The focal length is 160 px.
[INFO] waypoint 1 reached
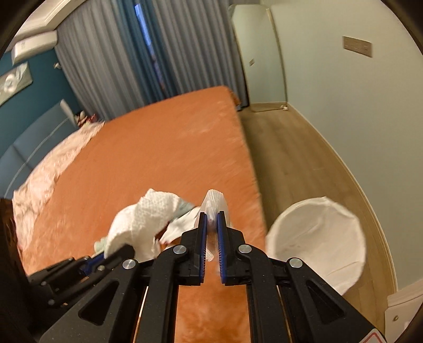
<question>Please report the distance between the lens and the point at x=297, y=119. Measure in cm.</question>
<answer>157.7</answer>
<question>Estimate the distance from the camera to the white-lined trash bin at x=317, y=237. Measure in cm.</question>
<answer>41.1</answer>
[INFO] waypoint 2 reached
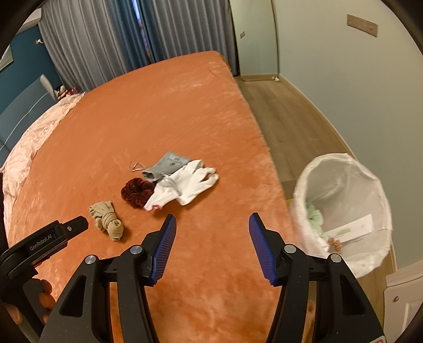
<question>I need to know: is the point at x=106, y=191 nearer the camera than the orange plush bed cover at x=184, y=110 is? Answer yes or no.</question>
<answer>yes</answer>
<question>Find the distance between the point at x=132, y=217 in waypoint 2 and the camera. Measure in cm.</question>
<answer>30.0</answer>
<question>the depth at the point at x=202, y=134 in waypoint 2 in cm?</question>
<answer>41.4</answer>
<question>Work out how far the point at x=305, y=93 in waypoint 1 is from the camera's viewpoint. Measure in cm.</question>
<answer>127.3</answer>
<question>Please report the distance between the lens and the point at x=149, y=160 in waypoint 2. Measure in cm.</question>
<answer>38.8</answer>
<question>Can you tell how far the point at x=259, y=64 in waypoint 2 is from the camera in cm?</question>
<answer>157.7</answer>
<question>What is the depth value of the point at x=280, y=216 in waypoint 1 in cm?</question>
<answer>35.1</answer>
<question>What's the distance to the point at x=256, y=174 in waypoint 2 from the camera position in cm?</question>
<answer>32.2</answer>
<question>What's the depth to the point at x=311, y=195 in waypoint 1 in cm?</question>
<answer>93.3</answer>
